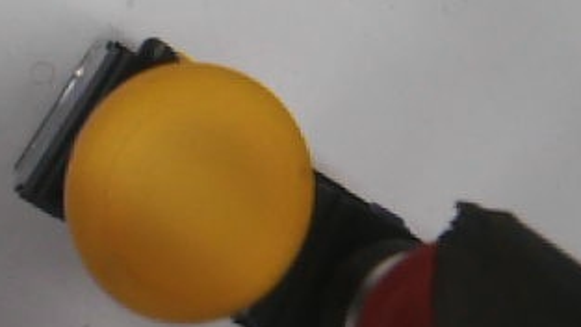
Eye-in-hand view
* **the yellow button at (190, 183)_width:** 0.04m
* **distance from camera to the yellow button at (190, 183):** 0.14m
